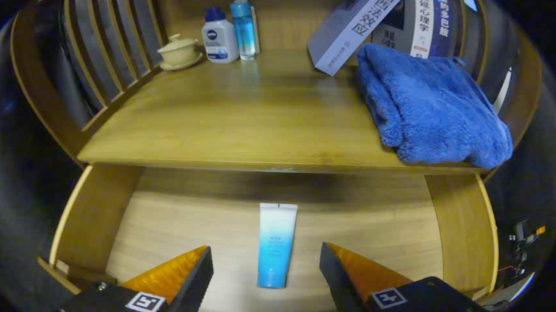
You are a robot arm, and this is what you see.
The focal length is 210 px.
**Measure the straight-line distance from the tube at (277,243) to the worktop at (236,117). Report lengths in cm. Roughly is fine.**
17 centimeters

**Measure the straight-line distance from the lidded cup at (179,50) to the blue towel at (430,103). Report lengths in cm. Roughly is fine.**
39 centimeters

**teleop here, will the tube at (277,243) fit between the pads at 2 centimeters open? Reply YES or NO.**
NO

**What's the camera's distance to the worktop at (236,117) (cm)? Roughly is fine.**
22 centimeters

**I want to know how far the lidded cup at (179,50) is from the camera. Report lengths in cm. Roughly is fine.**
30 centimeters

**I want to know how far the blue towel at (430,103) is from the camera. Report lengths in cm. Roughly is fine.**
14 centimeters

